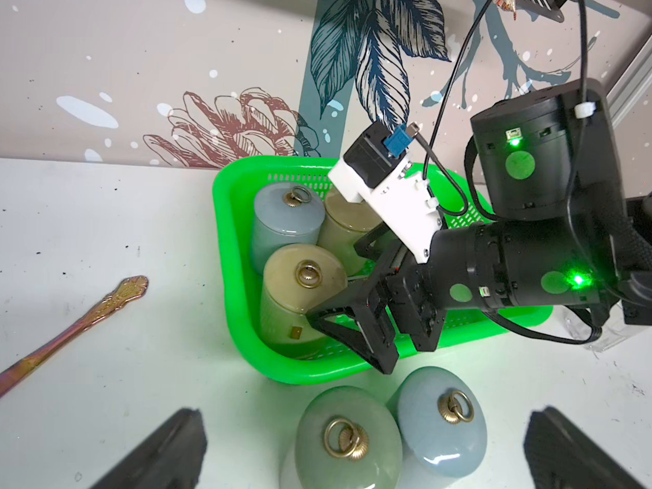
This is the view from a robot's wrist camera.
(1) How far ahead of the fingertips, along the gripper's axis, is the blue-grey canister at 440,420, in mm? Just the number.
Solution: 116
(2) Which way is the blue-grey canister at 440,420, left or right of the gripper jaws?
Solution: right
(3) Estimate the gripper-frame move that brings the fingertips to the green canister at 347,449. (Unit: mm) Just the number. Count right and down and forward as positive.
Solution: [-13, 145, 83]
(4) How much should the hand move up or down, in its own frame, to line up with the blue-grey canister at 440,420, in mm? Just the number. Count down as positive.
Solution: 165
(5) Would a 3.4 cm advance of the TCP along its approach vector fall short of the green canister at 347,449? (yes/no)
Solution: Yes.
